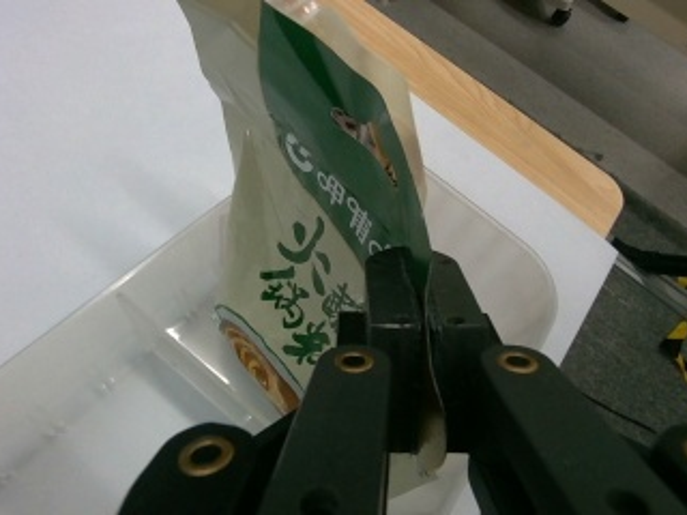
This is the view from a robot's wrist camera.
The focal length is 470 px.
<question>Is pixel 653,410 in front of the pouch near 325,204, as seen from the camera? (Y/N)</question>
<answer>N</answer>
<question>More than 0.3 m between the camera and the bin near 106,408? (Y/N)</question>
<answer>N</answer>
<question>Distance of the pouch near 325,204 relative to the bin near 106,408 in m? Leave out the unit.</question>
<answer>0.157</answer>
<question>In this picture, how far from the camera is pixel 18,372 in m? Leave out the unit.</question>
<answer>0.176</answer>
<question>Find out if pixel 9,159 is farther than 0.1 m from the camera
(Y/N)</question>
<answer>Y</answer>
<question>Report the point-to-point distance between pixel 18,372 and pixel 28,258. (Unit: m) Leave out the unit.</question>
<answer>0.087</answer>
<question>whats closer to the camera pixel 647,61 or pixel 28,258</question>
<answer>pixel 28,258</answer>
<question>Distance between pixel 9,159 and pixel 647,61 please
(Unit: m) Leave out the unit.</question>
<answer>1.985</answer>
